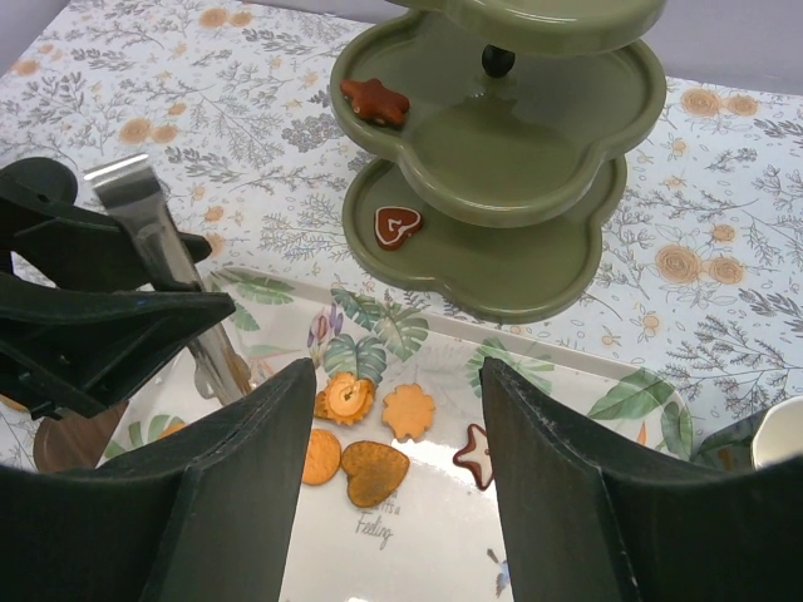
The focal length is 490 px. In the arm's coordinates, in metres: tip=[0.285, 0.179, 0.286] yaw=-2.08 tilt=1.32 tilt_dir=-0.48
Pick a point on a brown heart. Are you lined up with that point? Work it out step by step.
Brown heart: pixel (374, 467)
Where the gripper would land, going straight down: (439, 476)
Offset right in the picture: about -0.049 m
Offset up in the picture: about 0.004 m
Picture right, in the arm's axes = (cos(yaw), sin(yaw)) = (cos(-2.08), sin(-2.08)) = (-0.487, -0.873)
Picture up, in the arm's axes = (-sin(yaw), cos(yaw)) = (0.873, -0.487)
Move = offset right * picture right + offset up * picture up = -0.049 * (-0.487, -0.873) + 0.004 * (0.873, -0.487) = (0.027, 0.041) m
New position = tip + move = (0.285, 0.179) + (0.027, 0.041) = (0.312, 0.220) m
Length of the move = sqrt(0.027^2 + 0.041^2) = 0.049 m
Lined up (within 0.02 m)? 0.049 >= 0.02, so no
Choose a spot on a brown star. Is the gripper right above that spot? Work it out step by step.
Brown star: pixel (380, 105)
Where the gripper would land, going straight down: (439, 476)
Offset right in the picture: about -0.027 m
Offset up in the picture: about 0.225 m
Picture right, in the arm's axes = (cos(yaw), sin(yaw)) = (cos(-2.08), sin(-2.08)) = (-0.487, -0.873)
Picture up, in the arm's axes = (-sin(yaw), cos(yaw)) = (0.873, -0.487)
Move = offset right * picture right + offset up * picture up = -0.027 * (-0.487, -0.873) + 0.225 * (0.873, -0.487) = (0.210, -0.086) m
New position = tip + move = (0.285, 0.179) + (0.210, -0.086) = (0.495, 0.093) m
Length of the move = sqrt(0.210^2 + (-0.086)^2) = 0.227 m
Lined up (within 0.02 m)? 0.227 >= 0.02, so no
